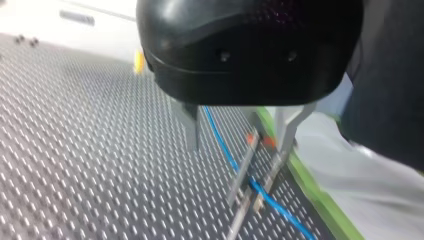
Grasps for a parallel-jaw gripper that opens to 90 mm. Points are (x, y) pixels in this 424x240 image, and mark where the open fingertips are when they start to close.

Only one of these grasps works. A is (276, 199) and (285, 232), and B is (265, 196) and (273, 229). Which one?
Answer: A

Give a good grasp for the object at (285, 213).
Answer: [[262, 196], [306, 238]]

